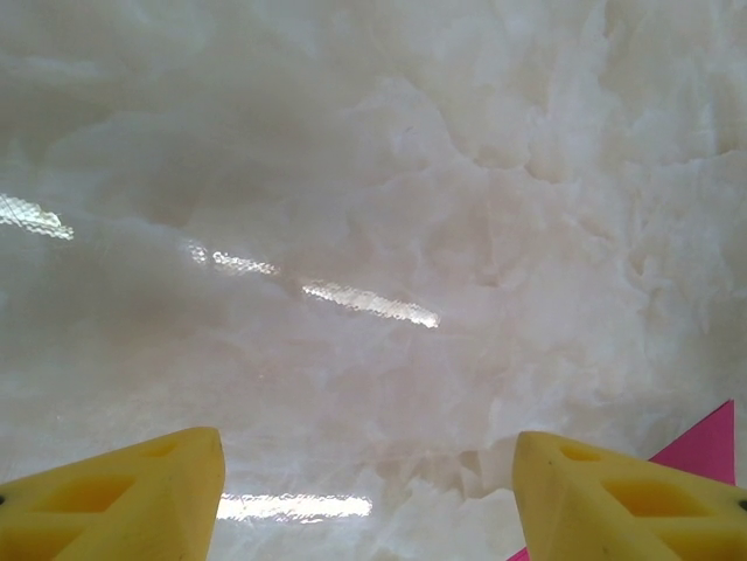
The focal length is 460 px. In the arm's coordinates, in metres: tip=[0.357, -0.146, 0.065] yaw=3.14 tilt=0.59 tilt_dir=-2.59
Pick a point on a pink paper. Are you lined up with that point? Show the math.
Pink paper: at (702, 452)
Spot straight below the gripper: (285, 374)
Offset right in the picture ≈ 0.237 m
Offset up in the picture ≈ -0.085 m
Picture right, in the arm's axes = (cos(yaw), sin(yaw)) = (cos(3.14), sin(3.14)) = (-1.000, 0.002)
Picture up, in the arm's axes = (-sin(yaw), cos(yaw)) = (-0.002, -1.000)
Move = offset right × picture right + offset up × picture up = 0.237 × (-1.000, 0.002) + (-0.085) × (-0.002, -1.000) = (-0.237, 0.085) m
New position = tip + move = (0.357, -0.146) + (-0.237, 0.085) = (0.120, -0.061) m
Distance to move = √((-0.237)² + 0.085²) = 0.252 m
Lined up (within 0.02 m)? 0.252 ≥ 0.02, so no
